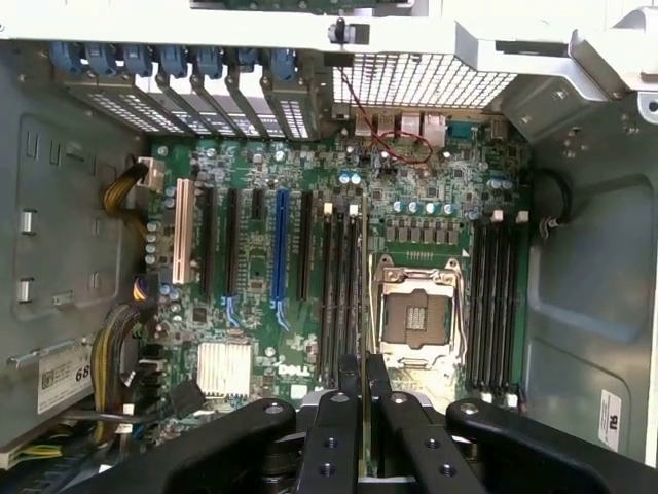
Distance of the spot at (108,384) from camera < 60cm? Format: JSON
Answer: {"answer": true}
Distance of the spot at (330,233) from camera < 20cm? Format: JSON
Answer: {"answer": false}
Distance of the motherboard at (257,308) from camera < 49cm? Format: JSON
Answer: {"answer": true}
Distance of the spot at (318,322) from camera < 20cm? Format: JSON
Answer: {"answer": false}
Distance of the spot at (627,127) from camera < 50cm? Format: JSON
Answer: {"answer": true}
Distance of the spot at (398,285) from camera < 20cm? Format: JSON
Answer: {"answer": false}
